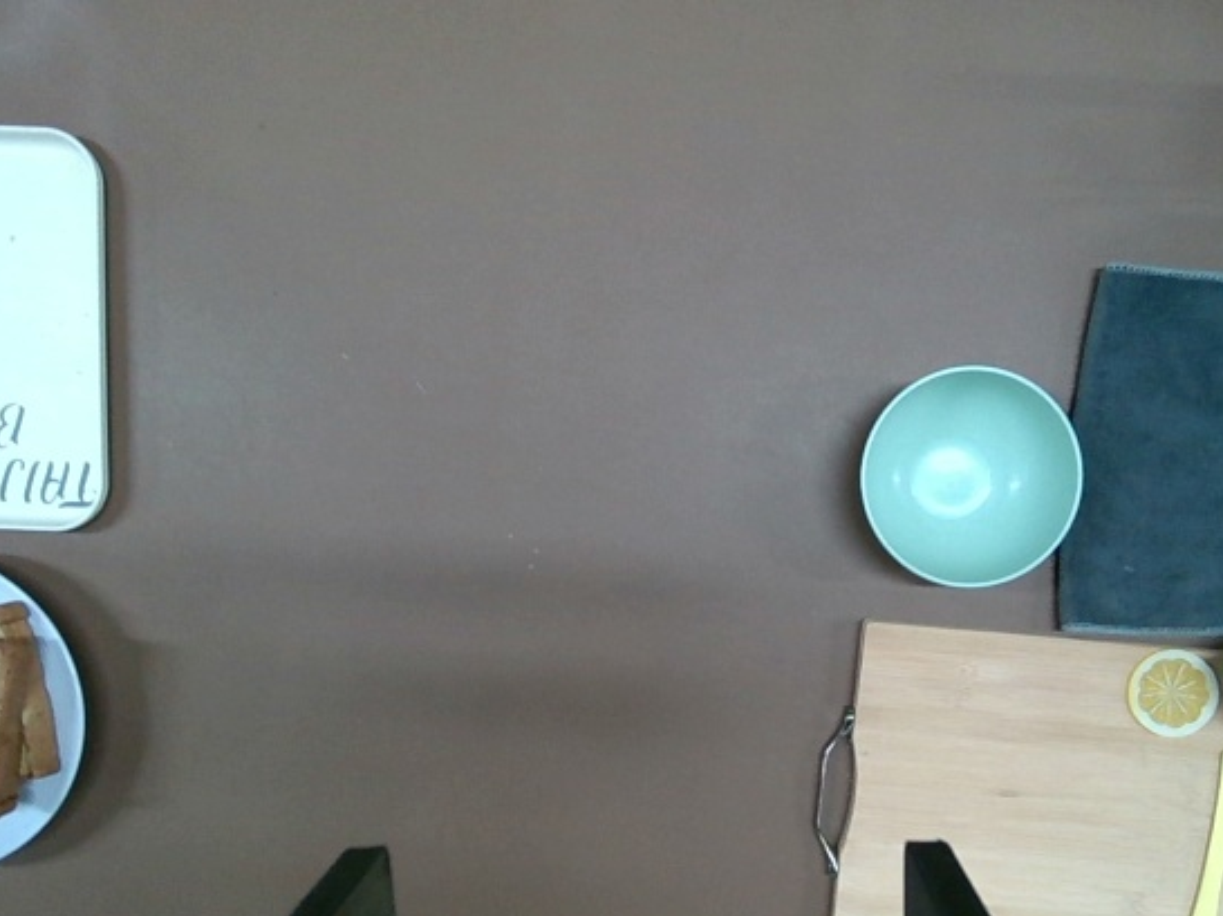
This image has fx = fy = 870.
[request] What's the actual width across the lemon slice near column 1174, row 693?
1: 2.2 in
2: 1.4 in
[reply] 1
